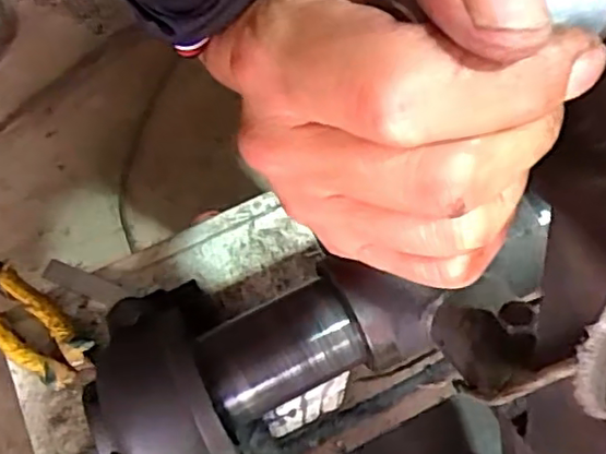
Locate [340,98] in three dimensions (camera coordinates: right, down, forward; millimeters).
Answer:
(8, -26, 139)

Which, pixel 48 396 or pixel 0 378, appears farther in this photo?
pixel 0 378

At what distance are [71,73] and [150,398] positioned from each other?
1.140 m

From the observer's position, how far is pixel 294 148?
6.44 inches

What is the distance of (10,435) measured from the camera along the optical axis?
112.5 cm

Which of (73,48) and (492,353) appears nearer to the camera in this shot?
(492,353)

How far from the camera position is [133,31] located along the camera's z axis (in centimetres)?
142.4

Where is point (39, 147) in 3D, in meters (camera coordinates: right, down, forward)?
(-0.541, -0.163, 1.367)

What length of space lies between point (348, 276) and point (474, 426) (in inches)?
6.68

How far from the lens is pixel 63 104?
1.366m

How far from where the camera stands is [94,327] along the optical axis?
1.967 ft

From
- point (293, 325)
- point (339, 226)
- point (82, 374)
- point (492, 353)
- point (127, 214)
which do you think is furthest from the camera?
point (127, 214)

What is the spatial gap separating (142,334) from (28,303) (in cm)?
20.3

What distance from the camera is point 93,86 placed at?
1391mm

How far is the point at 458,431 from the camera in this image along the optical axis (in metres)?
0.521

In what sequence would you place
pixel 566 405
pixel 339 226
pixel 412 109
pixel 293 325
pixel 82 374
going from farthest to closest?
pixel 82 374 > pixel 293 325 > pixel 566 405 > pixel 339 226 > pixel 412 109

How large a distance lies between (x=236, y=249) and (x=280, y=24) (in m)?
0.490

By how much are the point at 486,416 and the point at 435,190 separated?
422 mm

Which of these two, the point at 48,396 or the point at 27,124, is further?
the point at 27,124

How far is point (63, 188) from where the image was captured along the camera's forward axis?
1.339 m

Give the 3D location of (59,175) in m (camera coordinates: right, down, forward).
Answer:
(-0.493, -0.105, 1.350)

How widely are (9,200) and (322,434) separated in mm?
779

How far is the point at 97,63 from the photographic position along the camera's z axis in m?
1.405
